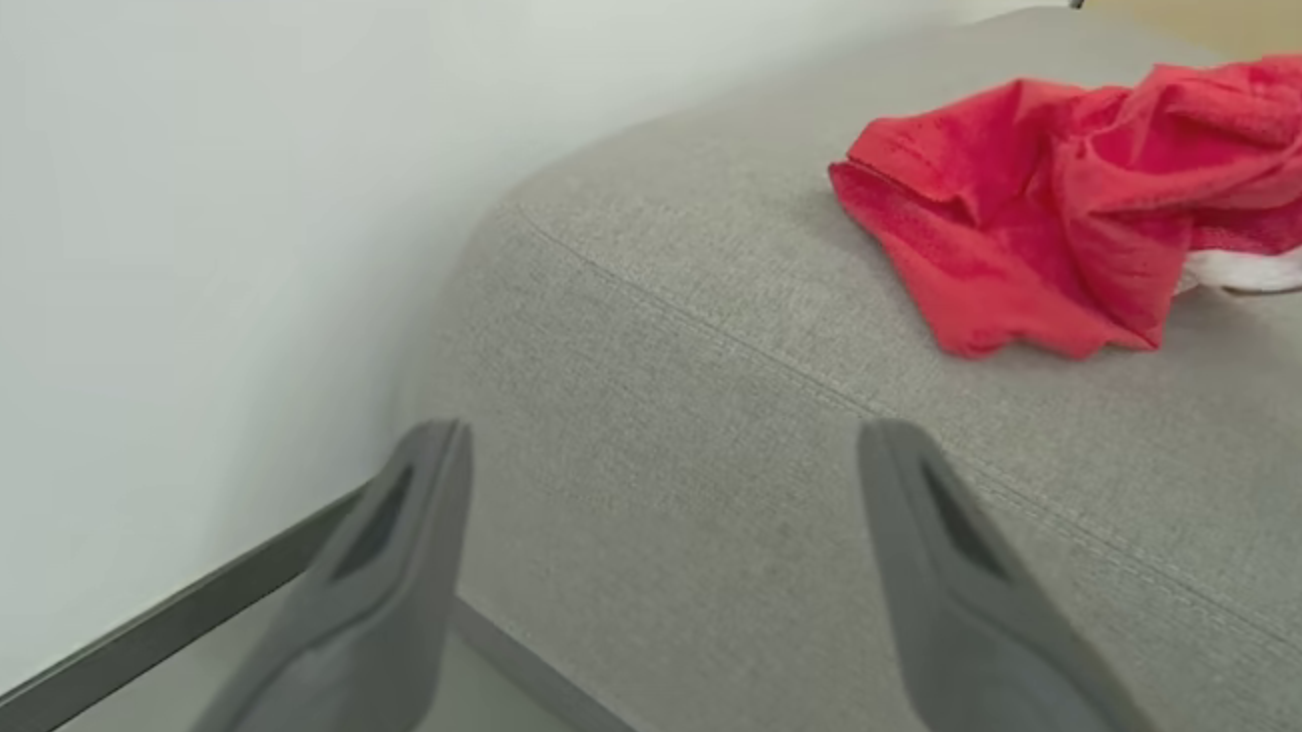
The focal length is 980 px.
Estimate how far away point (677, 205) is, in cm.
47.2
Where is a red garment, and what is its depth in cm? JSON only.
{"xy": [1047, 195], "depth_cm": 41.9}
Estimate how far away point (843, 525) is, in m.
0.395
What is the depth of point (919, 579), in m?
0.092
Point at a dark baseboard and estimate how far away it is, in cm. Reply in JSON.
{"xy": [69, 691], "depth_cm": 52.8}
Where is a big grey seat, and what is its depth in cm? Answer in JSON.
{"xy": [1277, 495], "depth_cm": 37.0}
